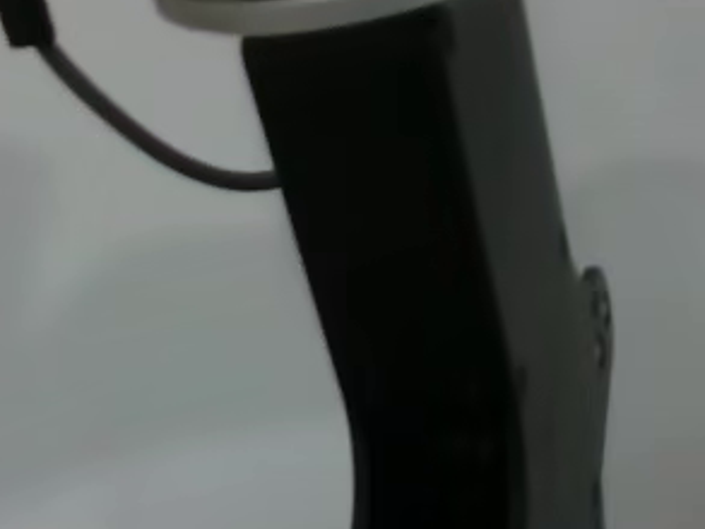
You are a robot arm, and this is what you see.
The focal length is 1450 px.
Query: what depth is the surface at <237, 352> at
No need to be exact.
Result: 365 millimetres
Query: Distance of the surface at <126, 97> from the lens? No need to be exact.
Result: 414 millimetres
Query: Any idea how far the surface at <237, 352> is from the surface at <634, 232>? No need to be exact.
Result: 113 millimetres
